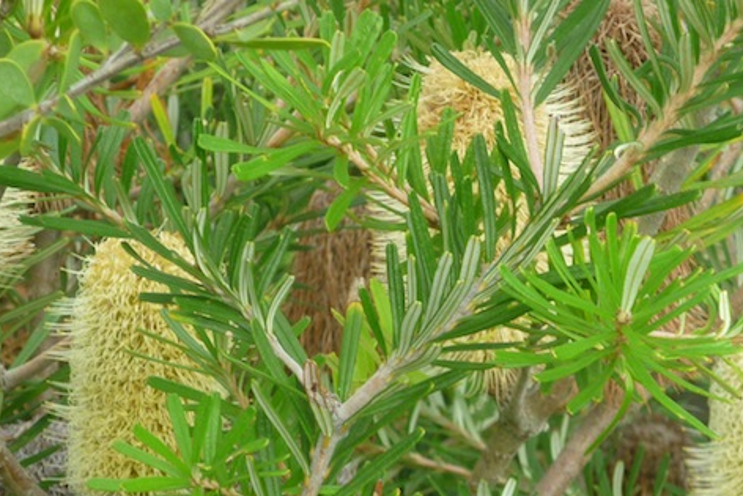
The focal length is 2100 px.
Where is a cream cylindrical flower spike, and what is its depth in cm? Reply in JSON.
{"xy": [484, 126], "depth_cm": 60.1}
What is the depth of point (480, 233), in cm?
53.7
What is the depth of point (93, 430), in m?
0.576
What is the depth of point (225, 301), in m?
0.544
